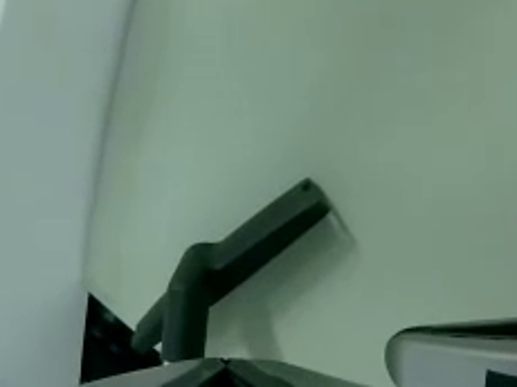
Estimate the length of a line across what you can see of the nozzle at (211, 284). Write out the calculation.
Real size: about 19.2 cm
Edge pixels: (159, 344), (305, 179)
Apparent size = sqrt((305 - 159)^2 + (344 - 179)^2) = 220 px
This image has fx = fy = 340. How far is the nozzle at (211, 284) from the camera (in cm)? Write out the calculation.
Distance = focal length * real size / apparent size = 340 * 19.2 / 220 = 29.7 cm
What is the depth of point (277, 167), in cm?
32.2
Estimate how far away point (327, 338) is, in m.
0.287
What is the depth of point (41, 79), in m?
0.407
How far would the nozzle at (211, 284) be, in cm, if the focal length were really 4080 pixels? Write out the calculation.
Distance = focal length * real size / apparent size = 4080 * 19.2 / 220 = 356.1 cm
